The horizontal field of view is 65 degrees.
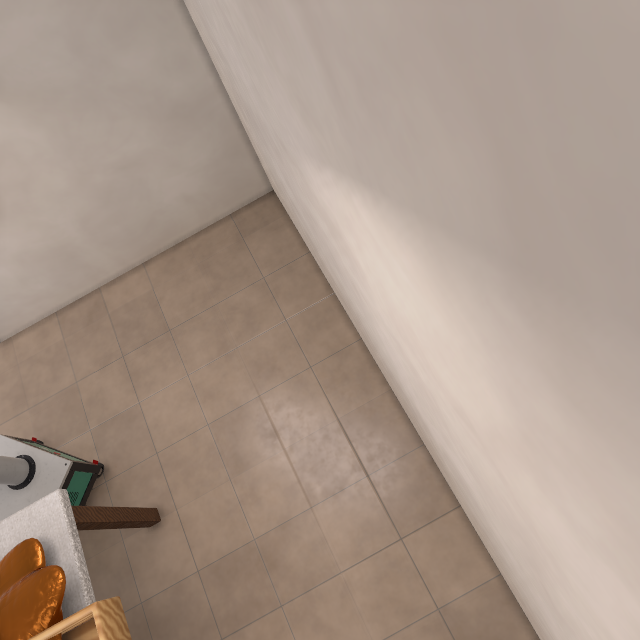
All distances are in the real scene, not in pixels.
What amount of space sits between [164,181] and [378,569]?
2.115 meters

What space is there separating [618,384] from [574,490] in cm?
25.6

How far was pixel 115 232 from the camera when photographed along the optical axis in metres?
2.711

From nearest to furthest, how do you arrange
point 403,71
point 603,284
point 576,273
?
point 603,284, point 576,273, point 403,71

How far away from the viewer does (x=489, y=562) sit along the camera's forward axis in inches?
82.78

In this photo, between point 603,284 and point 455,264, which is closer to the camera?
point 603,284

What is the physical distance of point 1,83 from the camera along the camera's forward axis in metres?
1.851

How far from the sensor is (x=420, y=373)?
45.76 inches

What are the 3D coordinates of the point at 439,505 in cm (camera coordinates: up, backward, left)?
(-81.9, -221.8, -52.7)

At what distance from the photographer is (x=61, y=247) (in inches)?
103.29

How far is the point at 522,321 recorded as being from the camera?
409mm

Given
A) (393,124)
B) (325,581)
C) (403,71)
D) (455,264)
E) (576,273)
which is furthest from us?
(325,581)

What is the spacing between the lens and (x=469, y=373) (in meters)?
0.689

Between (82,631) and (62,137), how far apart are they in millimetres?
1873

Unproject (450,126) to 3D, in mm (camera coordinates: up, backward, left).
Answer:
(133, -346, -90)

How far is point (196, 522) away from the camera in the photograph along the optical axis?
2402mm

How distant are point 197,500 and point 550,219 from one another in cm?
245.4

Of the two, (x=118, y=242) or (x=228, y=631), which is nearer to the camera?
(x=228, y=631)

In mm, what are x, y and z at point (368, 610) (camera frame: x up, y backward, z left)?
(-1230, -2128, -205)

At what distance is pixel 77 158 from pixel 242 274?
0.995 m

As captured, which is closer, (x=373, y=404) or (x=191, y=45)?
(x=191, y=45)

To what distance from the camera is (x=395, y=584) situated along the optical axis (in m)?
2.142

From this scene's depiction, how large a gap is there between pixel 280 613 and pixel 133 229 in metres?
2.047
